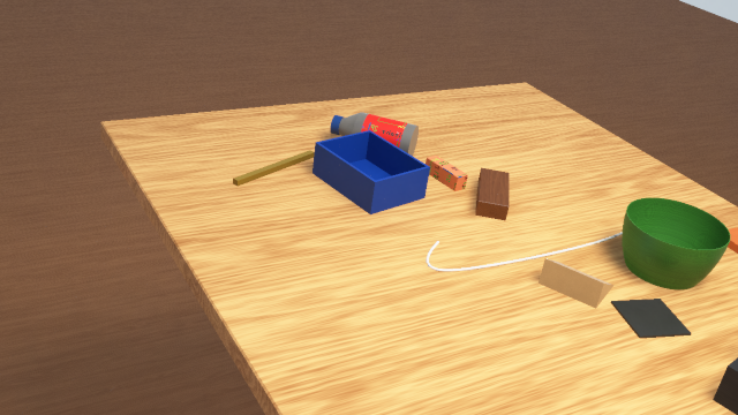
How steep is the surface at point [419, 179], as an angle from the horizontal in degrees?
90

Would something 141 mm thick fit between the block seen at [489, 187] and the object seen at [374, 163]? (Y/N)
N

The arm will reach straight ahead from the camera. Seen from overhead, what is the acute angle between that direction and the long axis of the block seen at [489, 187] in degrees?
5

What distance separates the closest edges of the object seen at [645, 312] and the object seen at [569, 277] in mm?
10

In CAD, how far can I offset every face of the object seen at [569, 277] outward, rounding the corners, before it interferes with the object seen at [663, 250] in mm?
43

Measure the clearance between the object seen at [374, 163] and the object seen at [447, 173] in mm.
55

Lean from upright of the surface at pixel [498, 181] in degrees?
90

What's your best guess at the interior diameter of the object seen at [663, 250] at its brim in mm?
129

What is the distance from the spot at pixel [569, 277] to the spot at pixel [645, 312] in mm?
100

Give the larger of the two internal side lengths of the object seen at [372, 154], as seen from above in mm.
127

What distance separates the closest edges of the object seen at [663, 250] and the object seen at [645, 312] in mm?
29

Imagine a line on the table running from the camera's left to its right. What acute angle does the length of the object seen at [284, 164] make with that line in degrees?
50

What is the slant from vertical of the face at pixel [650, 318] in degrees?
90

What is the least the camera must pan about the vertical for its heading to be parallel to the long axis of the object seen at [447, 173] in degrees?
42

